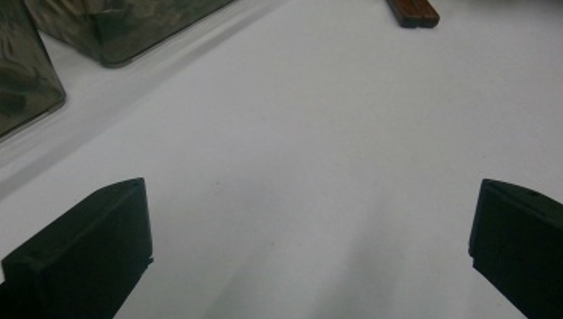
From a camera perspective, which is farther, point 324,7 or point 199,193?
point 324,7

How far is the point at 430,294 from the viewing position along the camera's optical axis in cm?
13.3

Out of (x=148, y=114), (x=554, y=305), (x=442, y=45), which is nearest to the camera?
(x=554, y=305)

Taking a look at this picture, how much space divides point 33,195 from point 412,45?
0.854 ft

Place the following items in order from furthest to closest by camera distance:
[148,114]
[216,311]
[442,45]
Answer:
[442,45], [148,114], [216,311]

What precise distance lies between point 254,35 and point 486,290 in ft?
0.687

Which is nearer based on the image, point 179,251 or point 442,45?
point 179,251

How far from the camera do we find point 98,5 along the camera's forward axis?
18.0 centimetres

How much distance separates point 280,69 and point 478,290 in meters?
0.164

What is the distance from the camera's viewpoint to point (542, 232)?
0.068m

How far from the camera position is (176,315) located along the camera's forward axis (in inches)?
4.65

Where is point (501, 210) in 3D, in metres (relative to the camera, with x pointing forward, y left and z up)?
(0.077, -0.050, -0.012)

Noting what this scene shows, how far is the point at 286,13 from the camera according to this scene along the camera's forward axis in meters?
0.274

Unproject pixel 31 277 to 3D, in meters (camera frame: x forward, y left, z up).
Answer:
(0.051, 0.038, -0.018)

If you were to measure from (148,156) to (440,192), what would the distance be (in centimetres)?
14.6

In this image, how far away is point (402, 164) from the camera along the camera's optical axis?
0.178 metres

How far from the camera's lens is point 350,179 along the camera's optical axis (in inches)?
6.61

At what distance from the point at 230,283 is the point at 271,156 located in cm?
6.8

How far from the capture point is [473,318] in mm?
128

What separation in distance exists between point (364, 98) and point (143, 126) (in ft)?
0.429

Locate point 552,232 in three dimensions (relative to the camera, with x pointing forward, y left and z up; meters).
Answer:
(0.066, -0.053, -0.014)

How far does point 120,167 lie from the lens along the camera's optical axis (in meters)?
0.158

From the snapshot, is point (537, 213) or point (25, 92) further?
point (25, 92)
